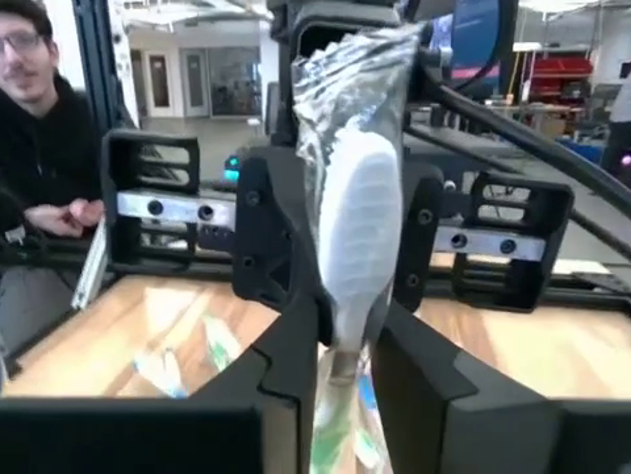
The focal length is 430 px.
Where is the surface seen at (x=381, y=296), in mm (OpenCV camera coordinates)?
(14, 13, 92)

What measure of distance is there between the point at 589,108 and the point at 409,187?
5.865m

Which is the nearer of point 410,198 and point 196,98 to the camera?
point 410,198

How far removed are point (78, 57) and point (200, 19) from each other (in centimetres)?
452.5

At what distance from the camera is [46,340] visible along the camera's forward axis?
0.499 meters

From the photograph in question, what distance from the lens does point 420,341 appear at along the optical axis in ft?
0.256

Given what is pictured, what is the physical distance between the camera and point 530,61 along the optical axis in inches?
197.72

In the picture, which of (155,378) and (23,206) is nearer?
(155,378)

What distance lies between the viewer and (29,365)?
1.485 ft

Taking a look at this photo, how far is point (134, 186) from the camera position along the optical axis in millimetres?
175

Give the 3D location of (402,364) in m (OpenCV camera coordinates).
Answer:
(0.016, 0.023, 0.078)

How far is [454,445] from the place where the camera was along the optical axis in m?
0.059

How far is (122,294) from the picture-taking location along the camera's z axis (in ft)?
2.000

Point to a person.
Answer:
(13, 119)

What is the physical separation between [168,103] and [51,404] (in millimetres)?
5157

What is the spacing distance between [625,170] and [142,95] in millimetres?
4990

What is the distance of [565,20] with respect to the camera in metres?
4.772

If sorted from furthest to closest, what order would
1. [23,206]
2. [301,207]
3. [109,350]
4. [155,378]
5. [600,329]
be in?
[23,206] → [600,329] → [109,350] → [155,378] → [301,207]
